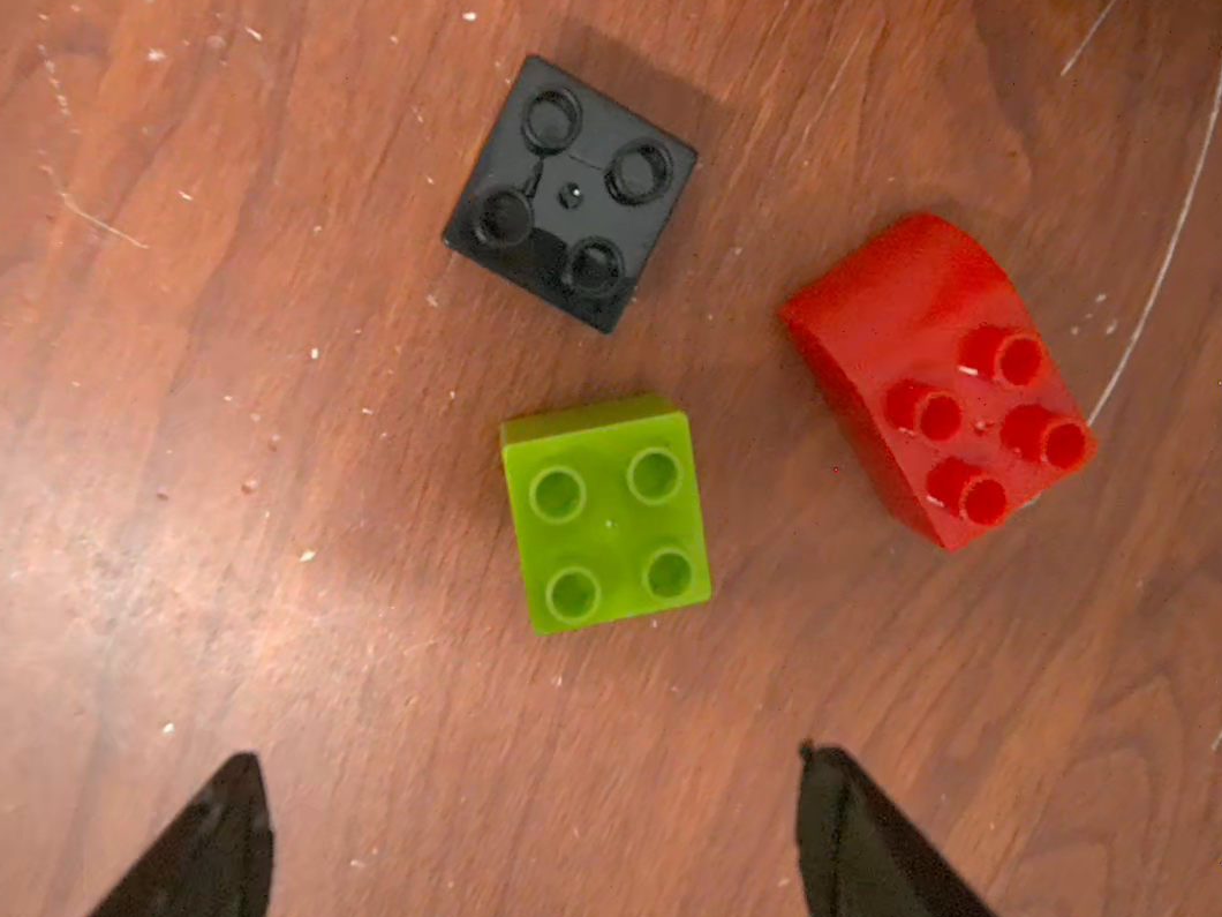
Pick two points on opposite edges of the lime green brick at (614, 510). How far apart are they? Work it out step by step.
Real size ≈ 3.1 cm
Opposite edges: (517, 528), (699, 496)
Size in the image = √((699 − 517)² + (528 − 496)²) = 185 px
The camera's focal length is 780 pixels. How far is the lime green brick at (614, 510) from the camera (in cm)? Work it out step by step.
Depth = focal length × real size ÷ size in the image = 780 × 3.1 ÷ 185 = 13.1 cm
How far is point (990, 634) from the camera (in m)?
0.161
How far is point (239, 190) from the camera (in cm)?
13.9
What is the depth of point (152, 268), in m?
0.140
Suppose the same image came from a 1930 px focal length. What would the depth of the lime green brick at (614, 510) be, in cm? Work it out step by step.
Depth = focal length × real size ÷ size in the image = 1930 × 3.1 ÷ 185 = 32.3 cm
